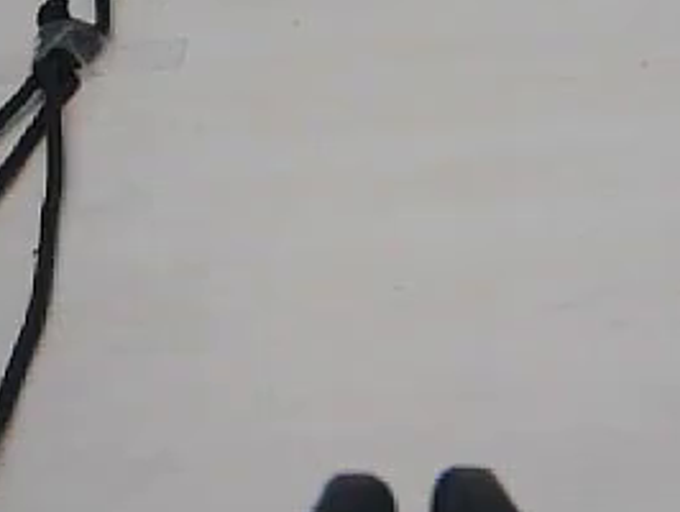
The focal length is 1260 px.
Query: Figure out whether pixel (x=80, y=234) or pixel (x=599, y=349) is nearer the camera. Reply in plain English.
Result: Of pixel (x=599, y=349) and pixel (x=80, y=234), the camera is closer to pixel (x=599, y=349).
Query: What's the z-distance of pixel (x=364, y=382) from the camera? Reply in plain English.
Result: Pixel (x=364, y=382) has a depth from the camera of 410 mm.
Query: How far back from the lens is pixel (x=70, y=462)? Reply in plain English.
Result: The camera sees pixel (x=70, y=462) at a depth of 401 mm.
Query: So which is further, pixel (x=609, y=88) or pixel (x=60, y=34)? Reply in plain English.
Result: Of the two, pixel (x=609, y=88) and pixel (x=60, y=34), the farther is pixel (x=60, y=34).
Query: Checking: how far is pixel (x=446, y=377) from my camera right now? Reply in plain English.
Result: In camera coordinates, pixel (x=446, y=377) has a depth of 405 mm.
Query: In the actual world, pixel (x=80, y=234) is how far from pixel (x=609, y=88)? Reply in plain English.
Result: Measured in 3D, the distance from pixel (x=80, y=234) to pixel (x=609, y=88) is 230 mm.
Query: how far away is pixel (x=599, y=349) from pixel (x=60, y=34)
Reply in plain English.
Result: Straight-line distance, pixel (x=60, y=34) to pixel (x=599, y=349): 343 mm.
